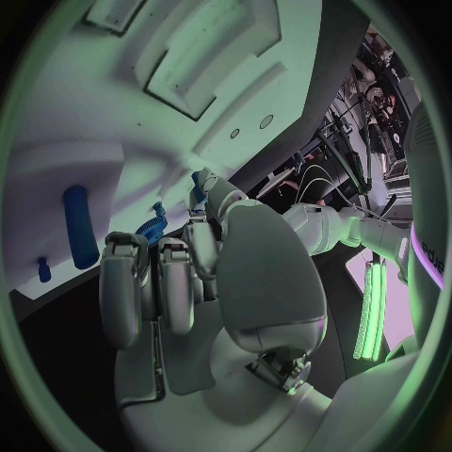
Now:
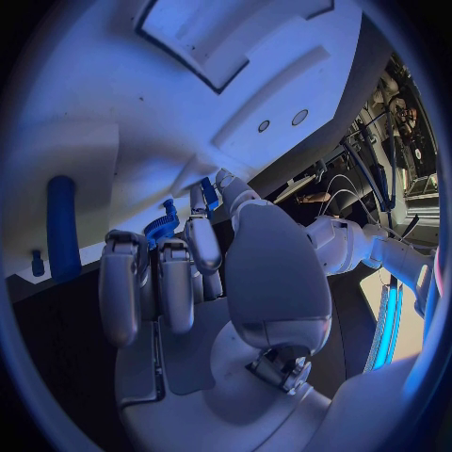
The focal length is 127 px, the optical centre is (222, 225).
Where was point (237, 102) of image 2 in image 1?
[212, 118]
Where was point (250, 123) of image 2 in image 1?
[222, 133]
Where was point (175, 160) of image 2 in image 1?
[164, 167]
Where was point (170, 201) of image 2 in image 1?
[159, 203]
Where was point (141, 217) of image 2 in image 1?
[135, 220]
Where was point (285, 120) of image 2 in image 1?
[253, 125]
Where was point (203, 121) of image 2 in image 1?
[186, 136]
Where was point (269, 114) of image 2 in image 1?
[238, 124]
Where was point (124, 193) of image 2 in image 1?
[122, 198]
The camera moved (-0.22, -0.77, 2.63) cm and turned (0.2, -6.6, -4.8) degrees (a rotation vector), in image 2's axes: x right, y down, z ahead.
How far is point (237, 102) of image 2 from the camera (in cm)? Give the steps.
In image 1: (212, 118)
Lens distortion: too large to triangulate
Estimated depth ≈ 7.3 cm
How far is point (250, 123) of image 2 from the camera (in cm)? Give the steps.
In image 1: (222, 133)
Lens distortion: too large to triangulate
Estimated depth ≈ 8.7 cm
